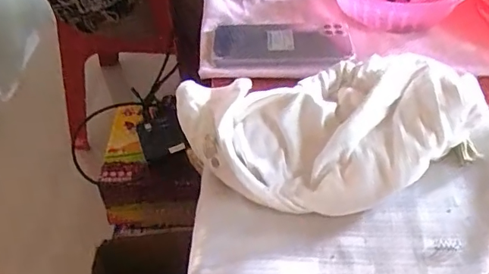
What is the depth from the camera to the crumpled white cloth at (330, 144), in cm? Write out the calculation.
Edges: (189, 144), (487, 106)
Physical span across the line of sight ≈ 27.1 cm
Span in the image = √((487 - 189)² + (144 - 106)²) = 300 px
Focal length ≈ 470 px
Depth = focal length × physical span / span in the image = 470 × 27.1 / 300 = 42.5 cm
